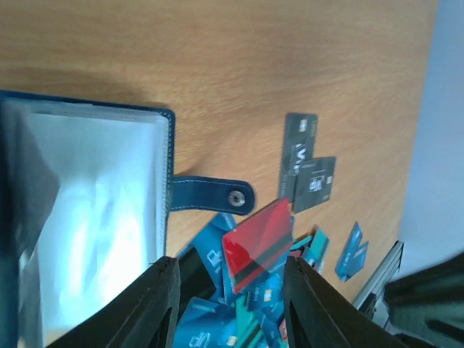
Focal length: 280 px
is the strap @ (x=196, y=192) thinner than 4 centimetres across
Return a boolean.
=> true
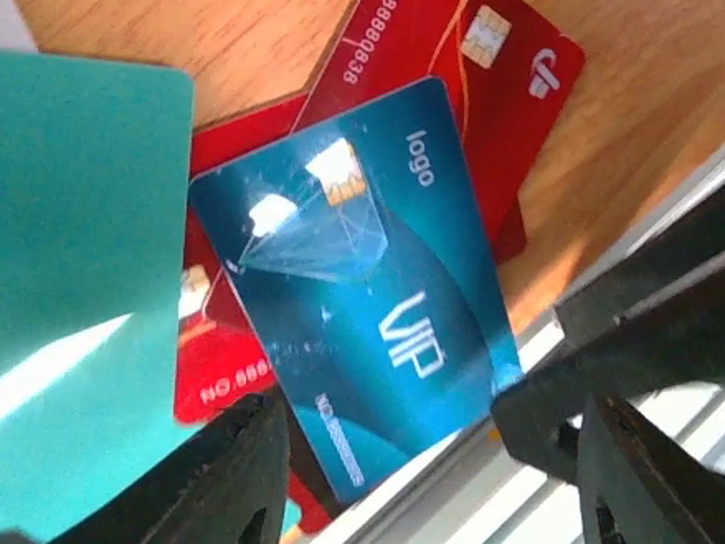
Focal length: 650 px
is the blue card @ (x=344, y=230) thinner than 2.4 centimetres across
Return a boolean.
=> false
